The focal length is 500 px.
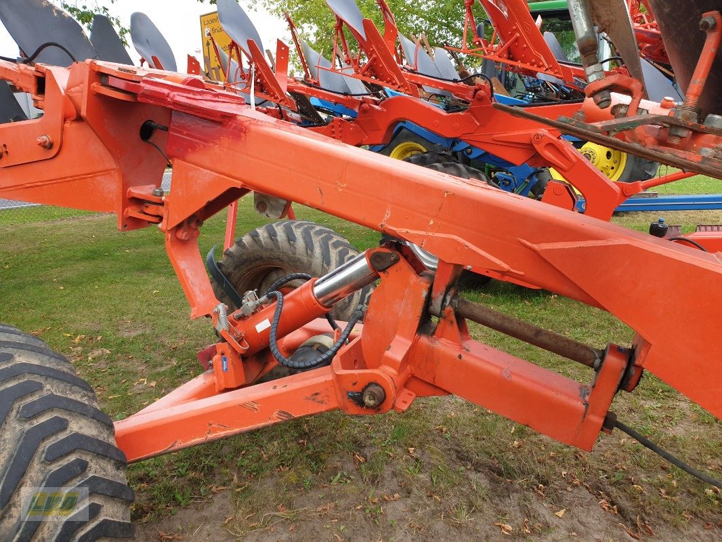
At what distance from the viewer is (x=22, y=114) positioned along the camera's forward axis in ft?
8.89

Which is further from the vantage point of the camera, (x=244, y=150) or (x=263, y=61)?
(x=263, y=61)

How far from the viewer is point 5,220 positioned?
9.87 meters

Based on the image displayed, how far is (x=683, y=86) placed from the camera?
166cm

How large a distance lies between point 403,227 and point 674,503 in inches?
76.4

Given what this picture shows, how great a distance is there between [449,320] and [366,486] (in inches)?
43.5

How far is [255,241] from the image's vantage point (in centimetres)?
330

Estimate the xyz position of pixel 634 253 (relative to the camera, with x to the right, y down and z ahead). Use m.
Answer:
(0.77, -0.05, 1.42)

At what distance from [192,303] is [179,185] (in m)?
0.54

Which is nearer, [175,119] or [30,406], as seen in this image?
[30,406]

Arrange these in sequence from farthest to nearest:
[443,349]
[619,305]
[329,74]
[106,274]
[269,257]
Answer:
[329,74] > [106,274] > [269,257] > [443,349] > [619,305]

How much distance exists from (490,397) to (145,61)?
7.02 m

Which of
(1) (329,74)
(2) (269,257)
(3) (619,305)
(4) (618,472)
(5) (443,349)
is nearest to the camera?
(3) (619,305)

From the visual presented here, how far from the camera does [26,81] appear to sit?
2.32 metres

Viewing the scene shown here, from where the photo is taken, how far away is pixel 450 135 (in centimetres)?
597

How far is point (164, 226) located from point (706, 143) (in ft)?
6.69

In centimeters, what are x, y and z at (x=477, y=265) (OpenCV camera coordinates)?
(38, -2, 165)

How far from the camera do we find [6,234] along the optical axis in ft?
27.7

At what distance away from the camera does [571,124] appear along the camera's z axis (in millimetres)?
1242

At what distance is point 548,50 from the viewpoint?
6.48 metres

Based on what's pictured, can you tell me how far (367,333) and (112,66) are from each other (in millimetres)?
1506

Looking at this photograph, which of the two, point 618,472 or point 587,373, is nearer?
point 618,472

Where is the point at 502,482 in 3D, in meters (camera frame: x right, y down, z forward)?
(0.70, 1.05, 2.50)
